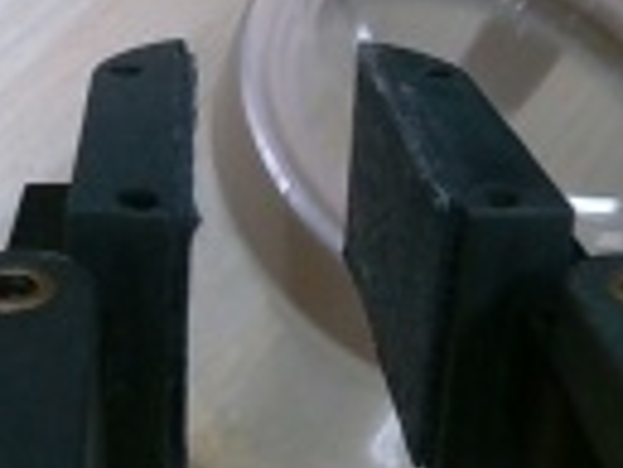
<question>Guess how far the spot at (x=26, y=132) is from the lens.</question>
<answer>Its depth is about 23.7 centimetres.</answer>
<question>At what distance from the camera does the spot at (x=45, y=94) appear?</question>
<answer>Estimated at 24.4 centimetres.</answer>
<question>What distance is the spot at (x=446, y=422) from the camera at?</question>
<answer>The spot at (x=446, y=422) sits about 8.8 centimetres away.</answer>
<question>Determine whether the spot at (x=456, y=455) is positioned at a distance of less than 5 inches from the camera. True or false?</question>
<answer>true</answer>
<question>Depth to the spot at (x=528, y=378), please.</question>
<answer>Approximately 8.6 centimetres.</answer>
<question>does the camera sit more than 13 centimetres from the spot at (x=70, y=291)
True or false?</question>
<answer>false</answer>
